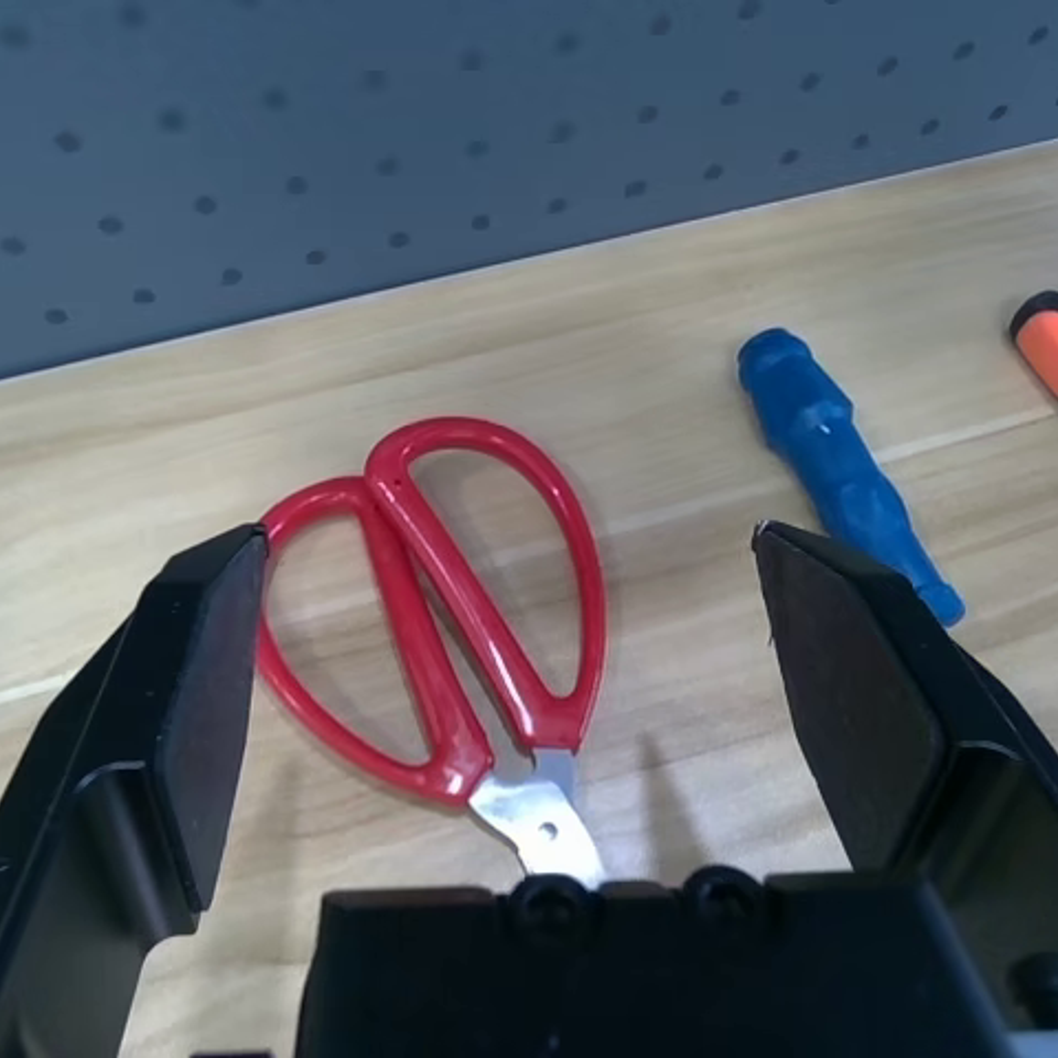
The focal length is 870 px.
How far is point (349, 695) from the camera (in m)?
0.21
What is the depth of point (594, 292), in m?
0.28
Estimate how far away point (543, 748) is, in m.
0.20
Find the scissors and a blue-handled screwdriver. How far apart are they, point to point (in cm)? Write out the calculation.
Scissors: pixel (530, 814), depth ≈ 18.9 cm
Blue-handled screwdriver: pixel (805, 408), depth ≈ 23.2 cm
Difference in the image plane ≈ 12.1 cm
Depth difference = 23.2 - 18.9 = 4.3 cm
Straight-line distance = √(difference in the image plane² + depth difference²) = √(12.1² + 4.3²) = 12.8 cm
